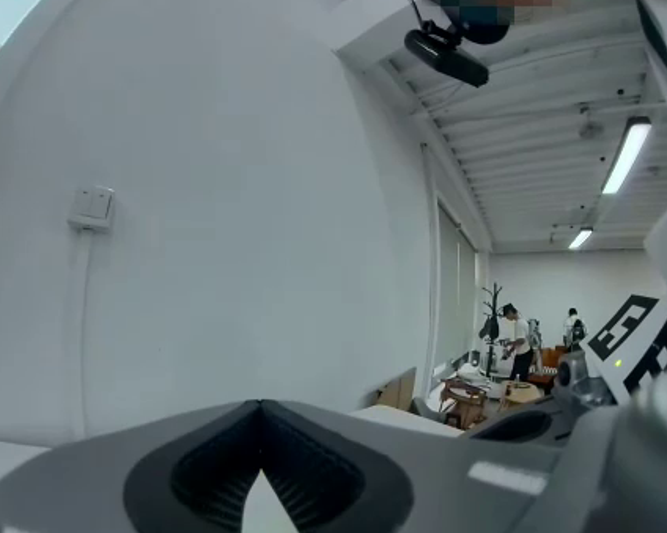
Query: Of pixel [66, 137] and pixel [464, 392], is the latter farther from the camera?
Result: yes
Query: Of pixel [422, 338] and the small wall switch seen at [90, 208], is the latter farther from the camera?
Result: no
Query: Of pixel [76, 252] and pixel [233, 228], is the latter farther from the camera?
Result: yes
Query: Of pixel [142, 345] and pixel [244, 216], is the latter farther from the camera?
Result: yes
